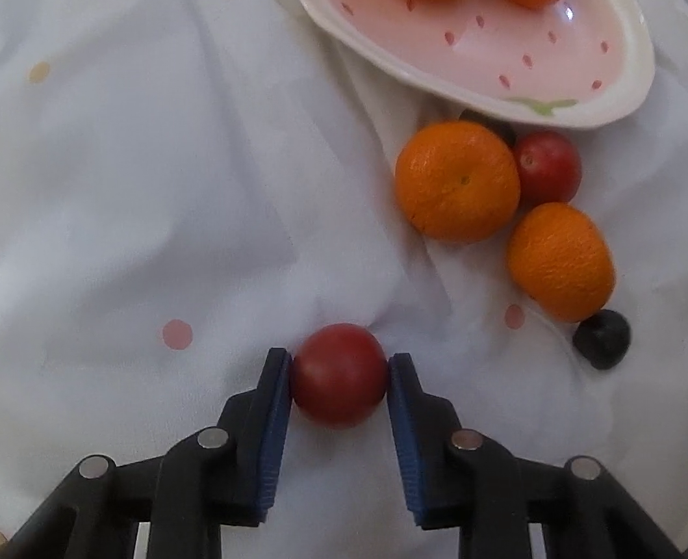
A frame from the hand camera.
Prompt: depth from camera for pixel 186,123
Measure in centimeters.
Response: 12.9

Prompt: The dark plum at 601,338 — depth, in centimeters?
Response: 12.9

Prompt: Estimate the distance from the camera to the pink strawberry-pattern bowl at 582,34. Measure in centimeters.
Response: 16.0

